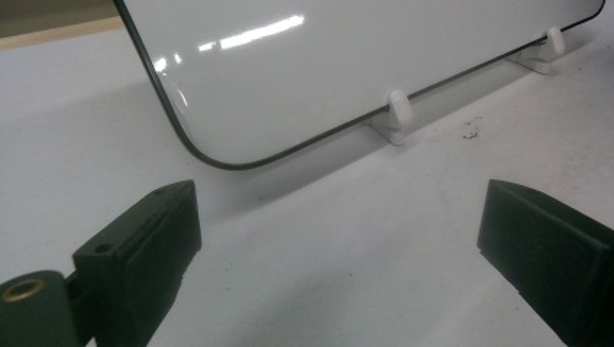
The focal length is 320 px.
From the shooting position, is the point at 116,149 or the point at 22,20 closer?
the point at 116,149

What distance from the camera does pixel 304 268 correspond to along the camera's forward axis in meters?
0.15

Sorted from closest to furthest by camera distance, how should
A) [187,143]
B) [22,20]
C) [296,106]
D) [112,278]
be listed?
1. [112,278]
2. [187,143]
3. [296,106]
4. [22,20]

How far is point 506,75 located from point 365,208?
7.57 inches

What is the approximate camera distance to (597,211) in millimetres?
176

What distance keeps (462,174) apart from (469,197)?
1.8 cm

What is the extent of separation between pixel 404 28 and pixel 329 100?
71mm

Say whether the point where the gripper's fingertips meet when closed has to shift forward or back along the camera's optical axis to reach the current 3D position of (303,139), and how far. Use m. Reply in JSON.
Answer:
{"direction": "forward", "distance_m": 0.058}

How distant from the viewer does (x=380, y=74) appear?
188 mm

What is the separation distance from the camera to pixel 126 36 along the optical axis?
0.30 metres

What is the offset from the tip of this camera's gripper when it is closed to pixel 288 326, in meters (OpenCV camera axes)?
(-0.018, 0.060, 0.024)

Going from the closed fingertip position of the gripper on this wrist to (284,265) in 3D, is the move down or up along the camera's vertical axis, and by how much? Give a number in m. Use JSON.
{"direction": "down", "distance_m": 0.038}

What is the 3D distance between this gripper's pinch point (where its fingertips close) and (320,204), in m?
0.07

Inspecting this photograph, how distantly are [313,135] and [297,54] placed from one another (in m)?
0.04

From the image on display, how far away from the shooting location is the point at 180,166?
19.7 centimetres

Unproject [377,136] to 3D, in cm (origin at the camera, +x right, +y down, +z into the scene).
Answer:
(4.8, -2.5, 21.6)

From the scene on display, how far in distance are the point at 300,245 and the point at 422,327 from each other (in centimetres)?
6.7

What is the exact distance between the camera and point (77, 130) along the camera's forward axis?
0.712 feet

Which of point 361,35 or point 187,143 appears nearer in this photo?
point 187,143

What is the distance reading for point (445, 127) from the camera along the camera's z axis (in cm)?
22.2

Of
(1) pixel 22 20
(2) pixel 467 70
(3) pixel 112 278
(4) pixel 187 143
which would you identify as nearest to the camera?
(3) pixel 112 278

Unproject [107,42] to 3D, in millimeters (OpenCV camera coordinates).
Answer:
(-189, -124, 296)

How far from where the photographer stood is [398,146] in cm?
21.0

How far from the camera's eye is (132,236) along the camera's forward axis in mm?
64

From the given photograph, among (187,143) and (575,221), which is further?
(187,143)

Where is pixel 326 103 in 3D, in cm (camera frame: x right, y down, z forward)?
(1.1, -3.9, 17.5)

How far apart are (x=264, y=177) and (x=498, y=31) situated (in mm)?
203
